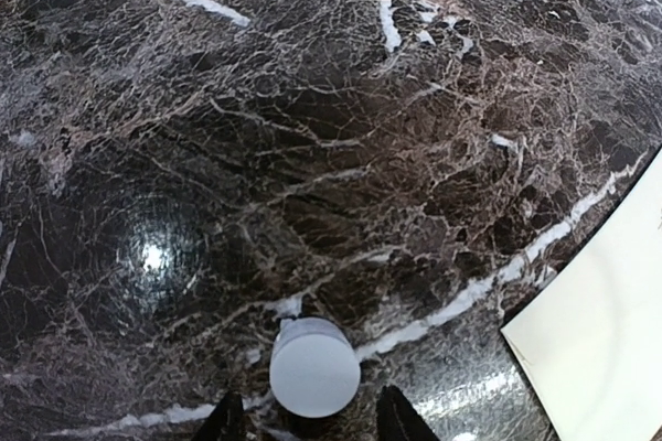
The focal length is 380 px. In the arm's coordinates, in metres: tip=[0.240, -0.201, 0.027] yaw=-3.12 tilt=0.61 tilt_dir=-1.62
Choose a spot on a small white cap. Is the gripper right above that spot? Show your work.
Small white cap: pixel (313, 367)
Going straight down, the gripper lands at: (313, 405)
Gap right in the picture ≈ 0.000 m
Gap up in the picture ≈ 0.012 m
Picture right, in the arm's axes = (cos(yaw), sin(yaw)) = (cos(-3.12), sin(-3.12)) = (-1.000, -0.022)
Picture up, in the arm's axes = (-sin(yaw), cos(yaw)) = (0.022, -1.000)
Move = gap right × picture right + gap up × picture up = 0.000 × (-1.000, -0.022) + 0.012 × (0.022, -1.000) = (0.000, -0.012) m
Goal = tip + move = (0.240, -0.201) + (0.000, -0.012) = (0.240, -0.213) m
Distance to move = √(0.000² + (-0.012)²) = 0.012 m
Lined up (within 0.02 m)? 0.012 < 0.02, so yes
